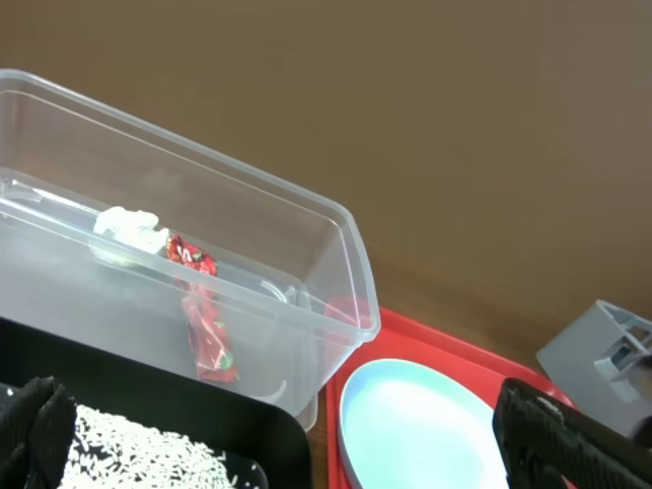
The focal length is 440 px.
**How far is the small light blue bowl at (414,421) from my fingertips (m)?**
0.304 meters

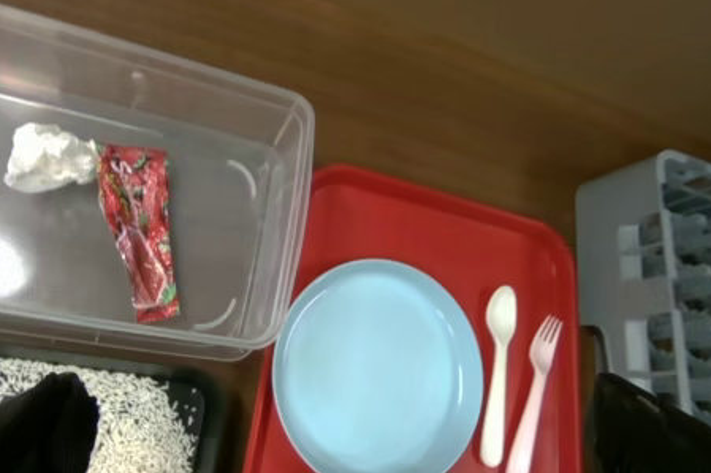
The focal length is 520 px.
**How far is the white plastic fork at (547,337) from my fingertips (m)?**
0.448 meters

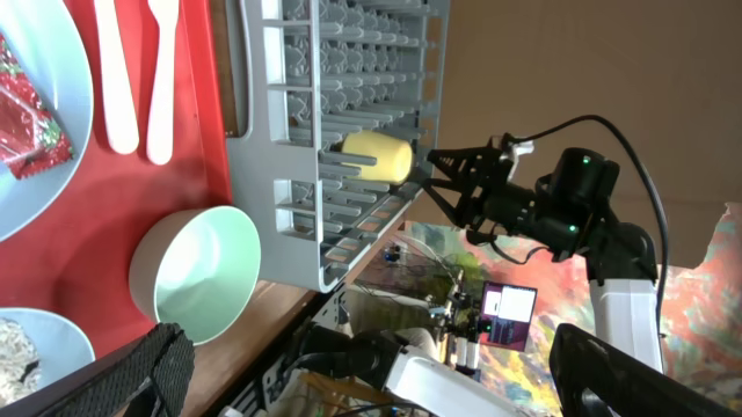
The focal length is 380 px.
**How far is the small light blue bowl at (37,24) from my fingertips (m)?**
0.253 meters

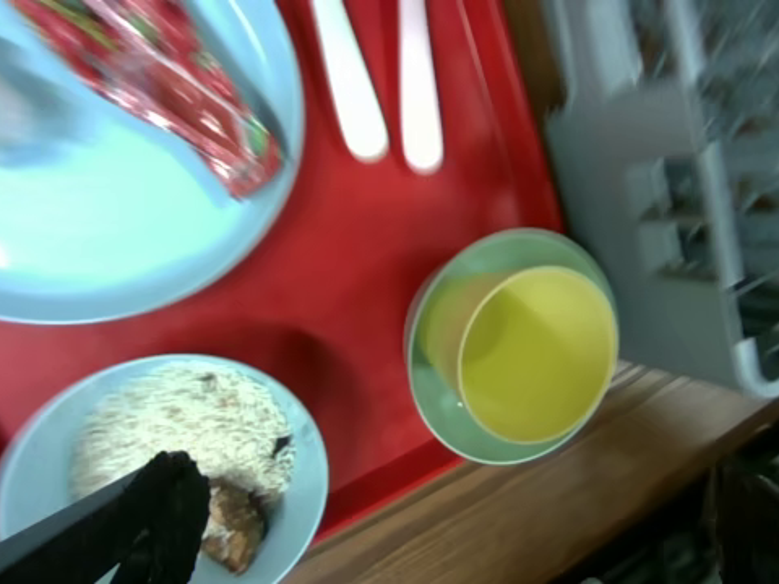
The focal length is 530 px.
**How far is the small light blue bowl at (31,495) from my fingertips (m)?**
0.209 meters

